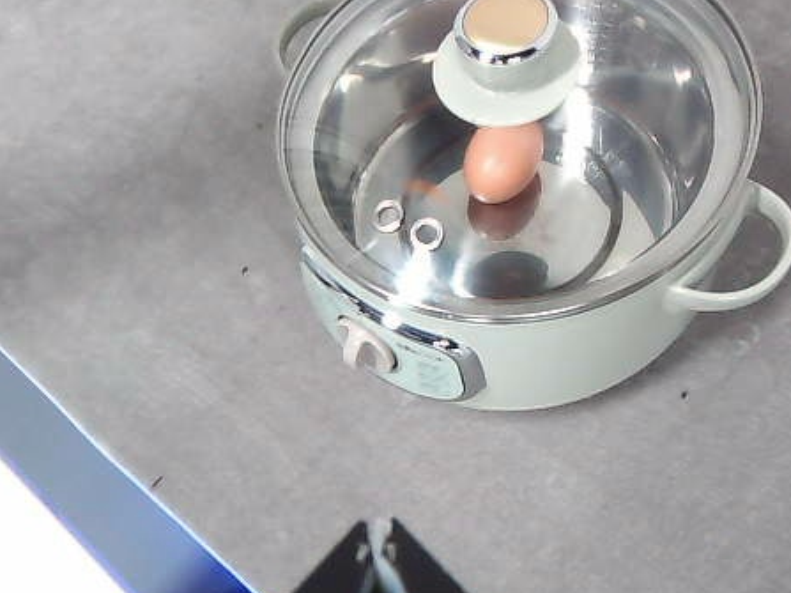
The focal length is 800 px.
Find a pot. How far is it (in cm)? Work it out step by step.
Position in the image: (561, 346)
Edge pixels: (295, 223), (760, 127)
Apparent size = √((760 − 295)² + (223 − 127)²) = 475 px
Actual size ≈ 22.5 cm
Distance = focal length × actual size / apparent size = 800 × 22.5 / 475 = 37.9 cm
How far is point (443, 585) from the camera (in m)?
0.105
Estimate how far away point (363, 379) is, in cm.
51.2
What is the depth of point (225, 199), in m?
0.579
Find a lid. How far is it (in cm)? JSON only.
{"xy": [517, 43], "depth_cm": 34.7}
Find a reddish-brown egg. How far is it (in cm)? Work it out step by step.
Position in the image: (501, 161)
Edge pixels: (465, 168), (541, 161)
Apparent size = √((541 − 465)² + (168 − 161)²) = 76 px
Actual size ≈ 4.4 cm
Distance = focal length × actual size / apparent size = 800 × 4.4 / 76 = 46.3 cm
